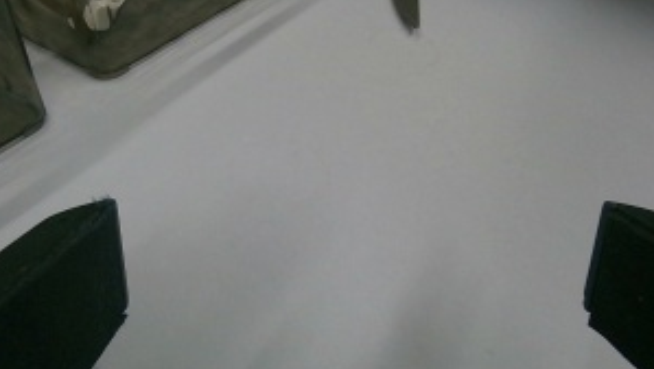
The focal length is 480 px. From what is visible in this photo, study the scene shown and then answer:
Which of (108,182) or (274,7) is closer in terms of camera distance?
(108,182)

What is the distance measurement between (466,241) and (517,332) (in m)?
0.038

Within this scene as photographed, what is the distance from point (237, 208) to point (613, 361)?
139 millimetres

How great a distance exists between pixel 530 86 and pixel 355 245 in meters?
0.153

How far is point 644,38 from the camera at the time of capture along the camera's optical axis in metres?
0.317

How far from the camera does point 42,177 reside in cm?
17.3

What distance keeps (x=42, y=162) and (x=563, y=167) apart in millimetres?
222

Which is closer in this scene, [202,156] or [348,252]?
[348,252]

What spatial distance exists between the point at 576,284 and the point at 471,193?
0.170 feet

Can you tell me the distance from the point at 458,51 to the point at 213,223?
181mm

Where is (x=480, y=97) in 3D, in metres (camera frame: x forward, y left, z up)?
(0.248, -0.079, 0.045)

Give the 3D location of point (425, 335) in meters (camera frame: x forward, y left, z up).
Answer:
(0.155, -0.032, -0.049)

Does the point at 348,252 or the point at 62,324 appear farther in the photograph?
the point at 348,252

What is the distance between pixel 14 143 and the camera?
0.182 metres

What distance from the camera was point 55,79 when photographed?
0.210 metres

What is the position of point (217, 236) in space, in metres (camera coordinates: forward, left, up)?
(0.168, 0.039, -0.019)

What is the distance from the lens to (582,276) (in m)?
0.180

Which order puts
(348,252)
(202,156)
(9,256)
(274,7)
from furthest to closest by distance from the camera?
1. (274,7)
2. (202,156)
3. (348,252)
4. (9,256)

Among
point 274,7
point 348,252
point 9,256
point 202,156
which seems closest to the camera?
point 9,256

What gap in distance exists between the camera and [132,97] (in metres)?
0.210

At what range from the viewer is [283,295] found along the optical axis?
6.16 inches

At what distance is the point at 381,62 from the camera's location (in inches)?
10.11

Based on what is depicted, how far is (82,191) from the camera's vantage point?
172 millimetres
